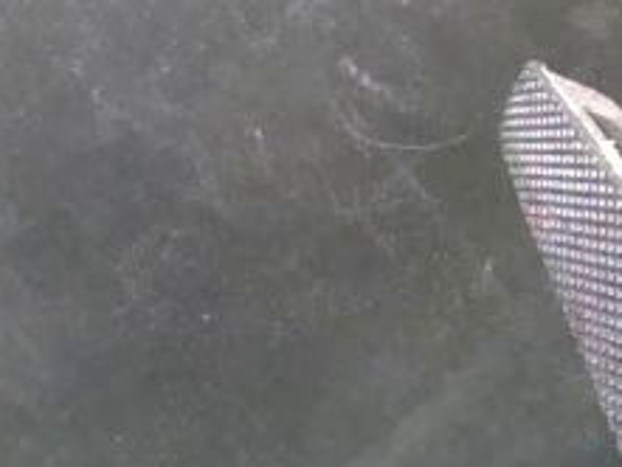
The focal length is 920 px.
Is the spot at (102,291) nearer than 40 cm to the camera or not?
yes
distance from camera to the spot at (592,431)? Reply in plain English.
Approximately 25 cm.
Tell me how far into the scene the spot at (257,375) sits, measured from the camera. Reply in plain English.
Approximately 25 cm.
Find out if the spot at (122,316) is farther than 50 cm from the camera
no
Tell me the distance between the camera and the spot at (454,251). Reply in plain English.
The depth is 26 cm.
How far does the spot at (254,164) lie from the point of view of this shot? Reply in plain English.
Approximately 26 cm.
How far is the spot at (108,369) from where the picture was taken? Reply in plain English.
Roughly 25 cm.
